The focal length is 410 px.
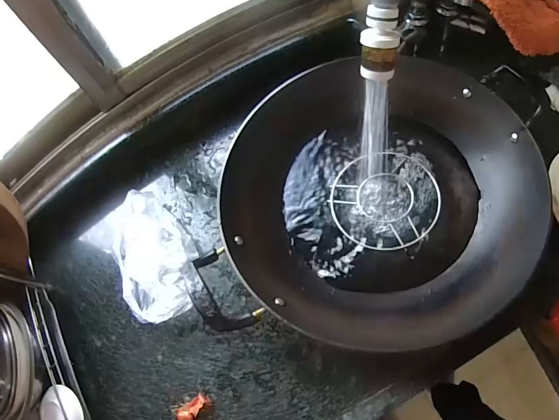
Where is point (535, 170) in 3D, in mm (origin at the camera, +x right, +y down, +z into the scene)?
(343, -70, 484)

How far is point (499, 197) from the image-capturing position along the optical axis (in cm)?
52.8

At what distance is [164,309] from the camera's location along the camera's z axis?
55.4cm

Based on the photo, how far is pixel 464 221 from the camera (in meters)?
0.570

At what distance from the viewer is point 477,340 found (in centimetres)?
49.7

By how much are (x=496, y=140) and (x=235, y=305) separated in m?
0.452

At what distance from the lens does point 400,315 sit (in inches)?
19.20

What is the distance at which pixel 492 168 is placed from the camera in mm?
550

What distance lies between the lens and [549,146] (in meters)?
0.574

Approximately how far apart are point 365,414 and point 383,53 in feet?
1.460

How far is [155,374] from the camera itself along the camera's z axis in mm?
555

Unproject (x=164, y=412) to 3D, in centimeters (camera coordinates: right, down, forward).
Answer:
(-18.1, 27.9, 53.1)

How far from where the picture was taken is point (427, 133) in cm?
63.3

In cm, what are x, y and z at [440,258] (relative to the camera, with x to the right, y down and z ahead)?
(22.3, 6.5, 53.9)
